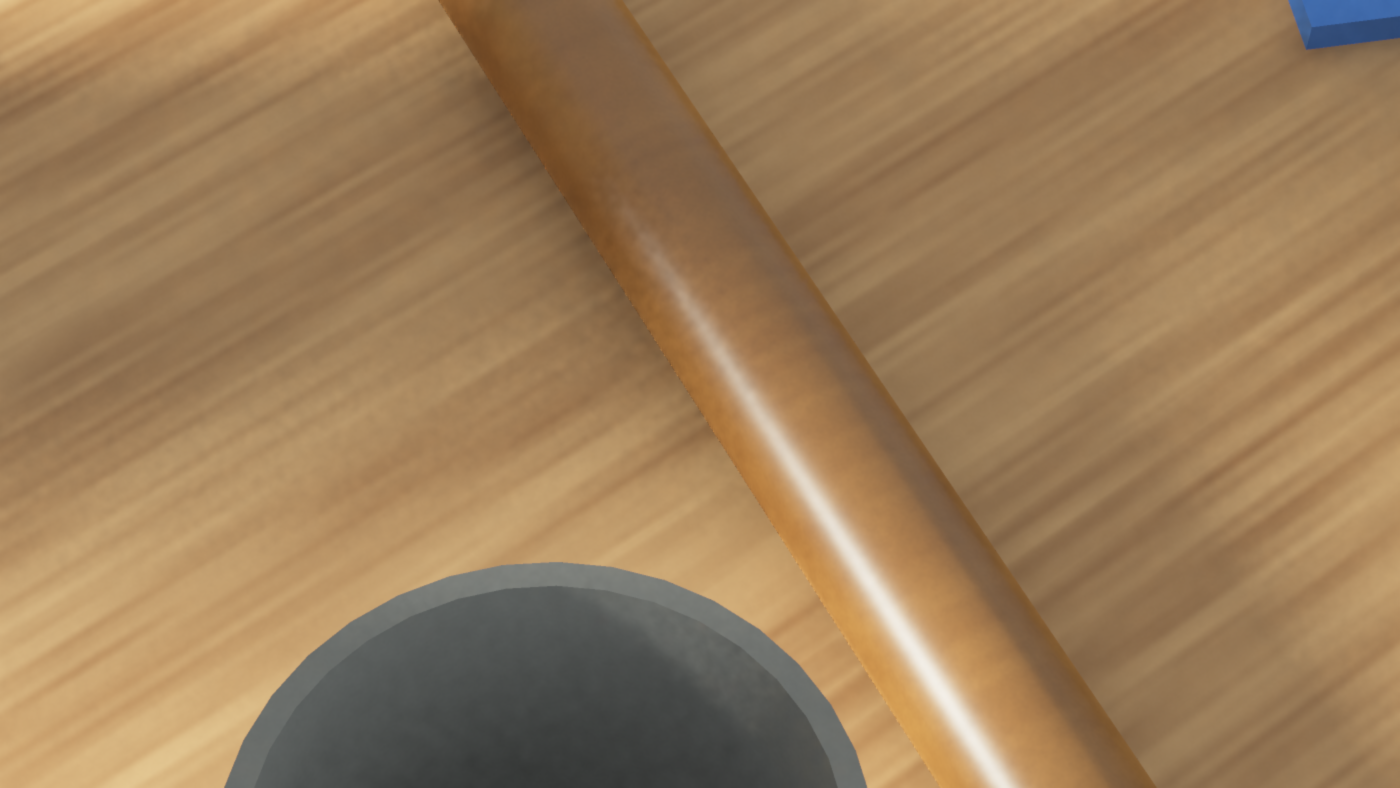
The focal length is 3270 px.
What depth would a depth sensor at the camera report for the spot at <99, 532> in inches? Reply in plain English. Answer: 19.2 inches from the camera.
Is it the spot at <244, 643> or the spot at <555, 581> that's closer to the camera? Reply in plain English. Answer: Should be the spot at <555, 581>.
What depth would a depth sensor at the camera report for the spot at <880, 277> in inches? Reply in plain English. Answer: Approximately 20.3 inches.
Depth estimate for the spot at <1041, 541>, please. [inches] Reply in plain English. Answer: Around 19.2 inches.
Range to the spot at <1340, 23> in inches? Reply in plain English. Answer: The depth is 21.2 inches.
